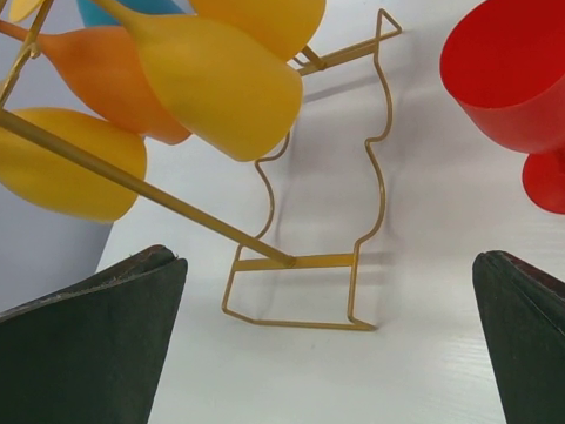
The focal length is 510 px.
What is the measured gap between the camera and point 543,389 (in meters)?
0.10

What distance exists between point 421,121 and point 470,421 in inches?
11.13

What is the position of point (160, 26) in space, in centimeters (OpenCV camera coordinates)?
(-7.4, -11.3, 31.4)

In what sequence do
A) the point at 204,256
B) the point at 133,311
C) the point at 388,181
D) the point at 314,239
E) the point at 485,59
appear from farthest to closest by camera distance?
the point at 204,256
the point at 314,239
the point at 388,181
the point at 485,59
the point at 133,311

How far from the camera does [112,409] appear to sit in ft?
0.36

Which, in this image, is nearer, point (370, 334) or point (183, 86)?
point (183, 86)

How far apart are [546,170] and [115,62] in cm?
34.9

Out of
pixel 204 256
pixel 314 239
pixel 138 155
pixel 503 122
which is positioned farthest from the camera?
pixel 204 256

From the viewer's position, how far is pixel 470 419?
1.212 ft

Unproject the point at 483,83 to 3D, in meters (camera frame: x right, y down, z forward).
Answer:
(0.126, -0.080, 0.304)

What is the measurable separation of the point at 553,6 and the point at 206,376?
0.49m

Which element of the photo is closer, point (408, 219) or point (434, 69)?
point (408, 219)

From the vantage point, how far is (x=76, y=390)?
0.10 m

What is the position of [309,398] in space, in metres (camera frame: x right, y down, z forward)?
(0.026, 0.173, 0.473)

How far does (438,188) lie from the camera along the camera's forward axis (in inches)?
18.14

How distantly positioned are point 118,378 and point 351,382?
0.37 metres

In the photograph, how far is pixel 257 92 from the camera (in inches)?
13.36

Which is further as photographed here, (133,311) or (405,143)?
(405,143)

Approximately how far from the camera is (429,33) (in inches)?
21.25

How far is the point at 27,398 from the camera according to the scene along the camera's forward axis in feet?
0.27

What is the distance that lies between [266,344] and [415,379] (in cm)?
17.5

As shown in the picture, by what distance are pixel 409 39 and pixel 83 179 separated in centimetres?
38.2

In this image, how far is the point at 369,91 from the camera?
569 millimetres
